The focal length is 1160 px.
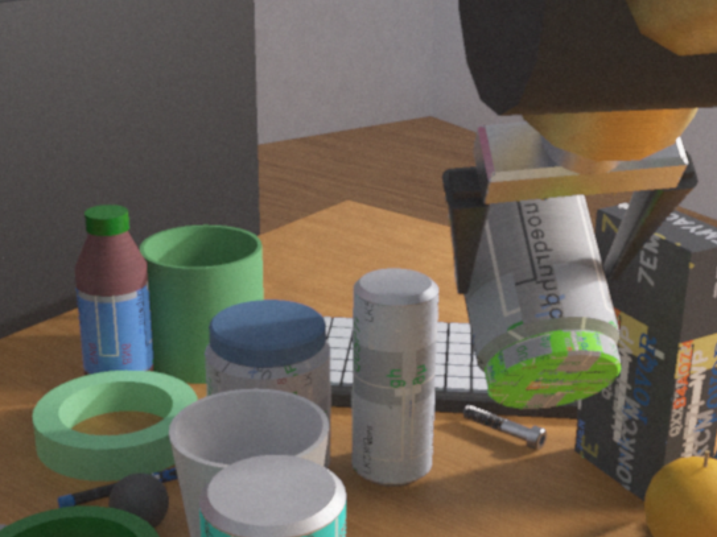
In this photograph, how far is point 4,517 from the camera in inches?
28.15

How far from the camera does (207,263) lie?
93.6 centimetres

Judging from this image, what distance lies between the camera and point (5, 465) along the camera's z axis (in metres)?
0.77

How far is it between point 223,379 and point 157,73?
573mm

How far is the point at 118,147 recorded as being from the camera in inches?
46.69

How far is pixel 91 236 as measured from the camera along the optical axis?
82.6 centimetres

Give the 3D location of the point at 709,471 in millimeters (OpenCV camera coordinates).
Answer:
(202, 117, 660)

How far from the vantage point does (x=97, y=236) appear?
824 millimetres

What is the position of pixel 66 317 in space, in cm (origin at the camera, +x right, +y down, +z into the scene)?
(-24.6, 4.1, 98.6)

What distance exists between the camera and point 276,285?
3.456ft

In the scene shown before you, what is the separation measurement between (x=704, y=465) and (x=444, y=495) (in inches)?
6.57

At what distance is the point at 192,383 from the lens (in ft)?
2.88

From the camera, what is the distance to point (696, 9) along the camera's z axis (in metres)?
0.36

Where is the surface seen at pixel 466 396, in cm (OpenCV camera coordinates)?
(7.8, 9.2, 83.3)
